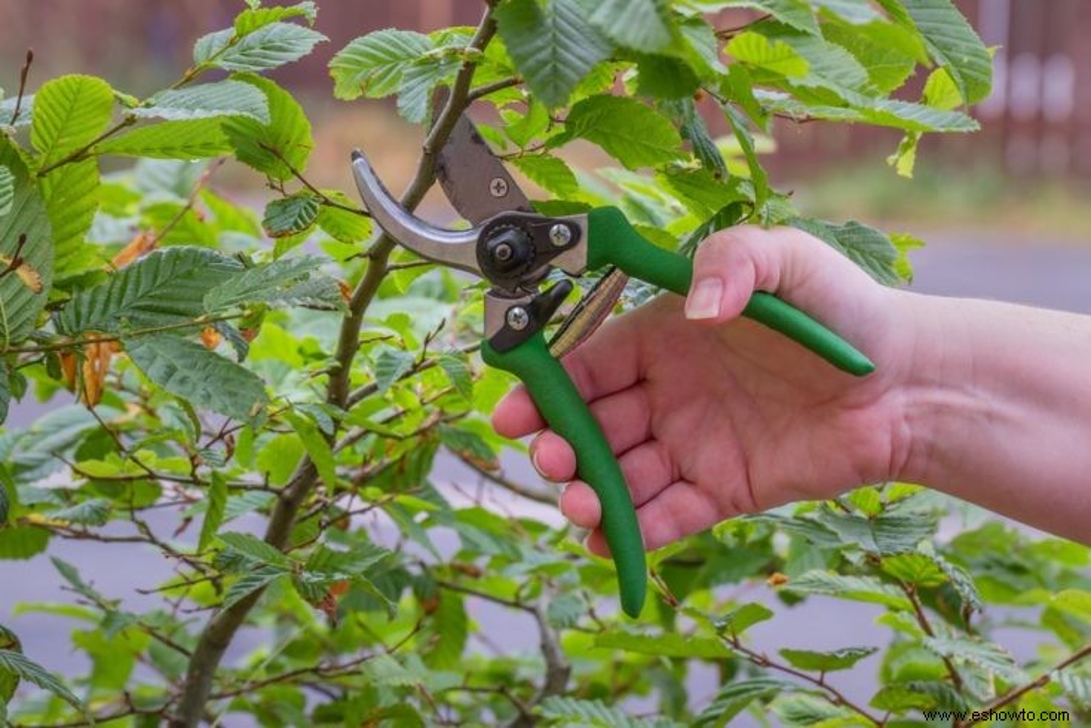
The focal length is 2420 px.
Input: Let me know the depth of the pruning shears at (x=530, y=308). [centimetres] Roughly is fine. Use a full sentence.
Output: The pruning shears at (x=530, y=308) has a depth from the camera of 91 cm.
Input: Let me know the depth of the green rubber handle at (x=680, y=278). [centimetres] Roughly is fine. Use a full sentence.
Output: The green rubber handle at (x=680, y=278) has a depth from the camera of 89 cm.
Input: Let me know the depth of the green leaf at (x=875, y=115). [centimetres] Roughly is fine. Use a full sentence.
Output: The green leaf at (x=875, y=115) has a depth from the camera of 86 cm.
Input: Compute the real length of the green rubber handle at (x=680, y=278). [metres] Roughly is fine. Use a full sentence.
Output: End to end, the green rubber handle at (x=680, y=278) spans about 0.12 m.
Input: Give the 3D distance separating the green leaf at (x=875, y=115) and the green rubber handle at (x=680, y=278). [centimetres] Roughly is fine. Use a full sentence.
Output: distance from the green leaf at (x=875, y=115) to the green rubber handle at (x=680, y=278) is roughly 9 cm
